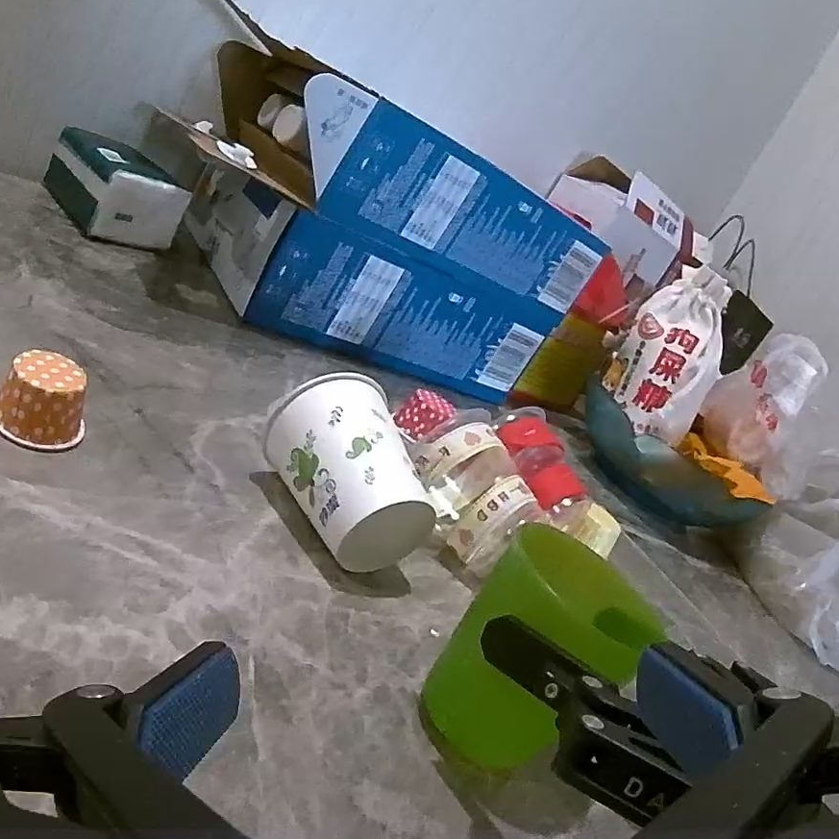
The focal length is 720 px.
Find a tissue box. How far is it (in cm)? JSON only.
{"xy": [115, 197], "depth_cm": 50.0}
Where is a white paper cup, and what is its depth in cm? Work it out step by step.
Pixel: (351, 471)
Opposite edges: (305, 383), (389, 567)
Size in pixels = sqrt((389 - 305)^2 + (567 - 383)^2) = 202 px
True size ≈ 9.7 cm
Depth = focal length * true size / size in pixels = 720 * 9.7 / 202 = 34.6 cm
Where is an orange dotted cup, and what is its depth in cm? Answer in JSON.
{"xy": [40, 399], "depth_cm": 26.8}
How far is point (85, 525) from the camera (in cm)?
25.9
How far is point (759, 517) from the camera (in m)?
0.692
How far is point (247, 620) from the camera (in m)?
0.270
